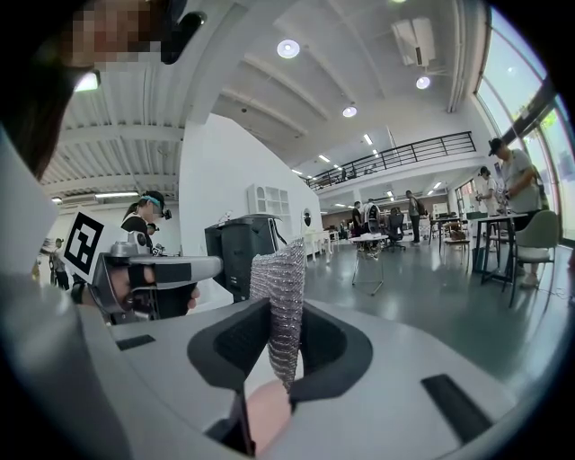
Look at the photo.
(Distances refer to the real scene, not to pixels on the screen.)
Now find how far point (x=380, y=219) is from point (x=254, y=190). Tell me briefly.

Somewhere around 3.56 metres.

Compute the depth difference, point (x=359, y=123) minus point (x=260, y=172). Tell me briefly.

1.47 metres behind.

Could you estimate how far point (x=242, y=133) is from the camera? Tell me briefly.

Its depth is about 2.61 metres.

I need to know which of point (x=292, y=211) and point (x=254, y=190) is farther from the camera. Tell me briefly.

That's point (x=292, y=211).

